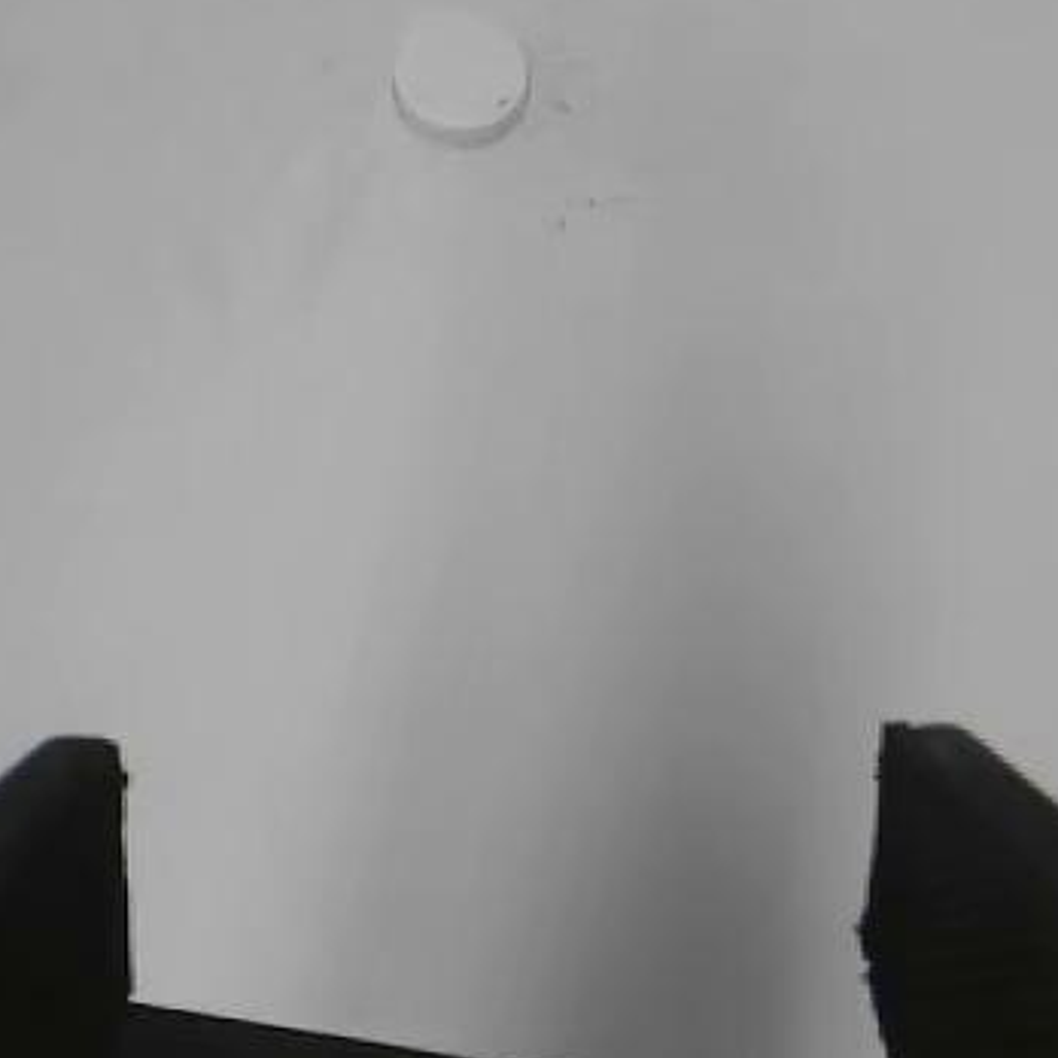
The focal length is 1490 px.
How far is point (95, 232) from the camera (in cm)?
40.0
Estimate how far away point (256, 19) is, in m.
0.425
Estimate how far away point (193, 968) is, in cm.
33.9
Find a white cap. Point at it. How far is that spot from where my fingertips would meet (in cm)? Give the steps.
Where the fingertips would meet: at (509, 844), depth ≈ 12.1 cm
White cap: at (460, 68), depth ≈ 42.1 cm
Ahead = object depth − fingertip depth = 42.1 − 12.1 = 30.0 cm
Right of the fingertips ≈ -1.7 cm
Down from the fingertips ≈ -15.6 cm
Total distance = √(ahead² + right² + down²) = √(30.0² + (-1.7)² + (-15.6)²) = 33.9 cm
